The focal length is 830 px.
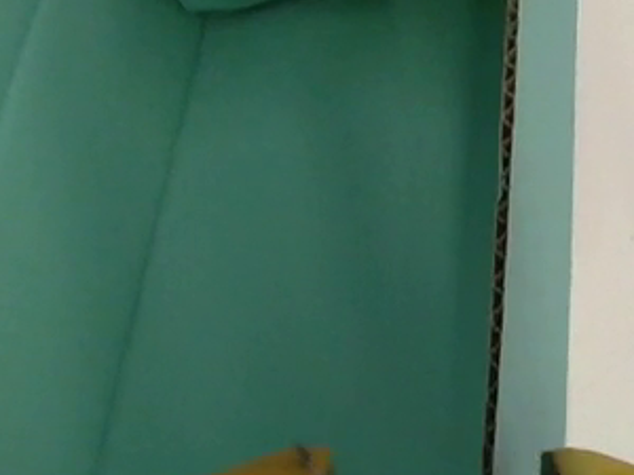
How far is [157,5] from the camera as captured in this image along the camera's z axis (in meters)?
0.197

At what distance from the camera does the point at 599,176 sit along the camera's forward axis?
351mm

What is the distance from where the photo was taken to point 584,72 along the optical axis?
13.82 inches

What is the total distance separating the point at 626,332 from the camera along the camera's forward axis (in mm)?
354

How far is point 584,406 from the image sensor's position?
0.326 metres
